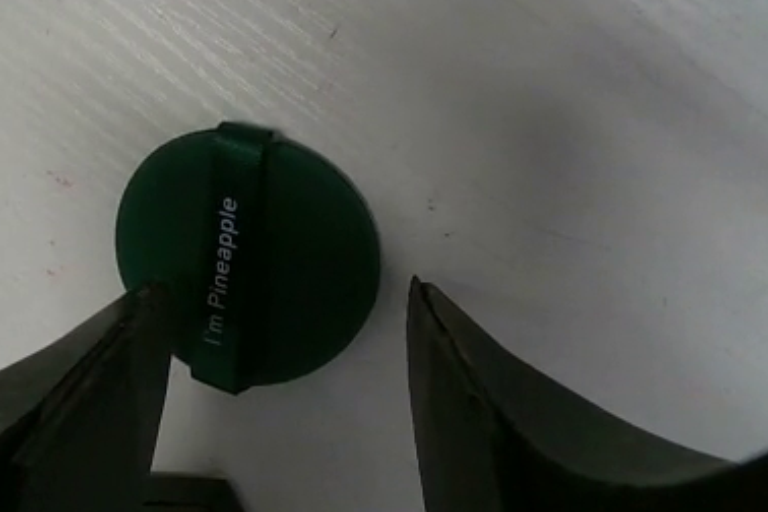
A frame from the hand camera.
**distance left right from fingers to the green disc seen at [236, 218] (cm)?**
left by 0.9 cm

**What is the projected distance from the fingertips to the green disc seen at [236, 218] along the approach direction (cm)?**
1.0 cm

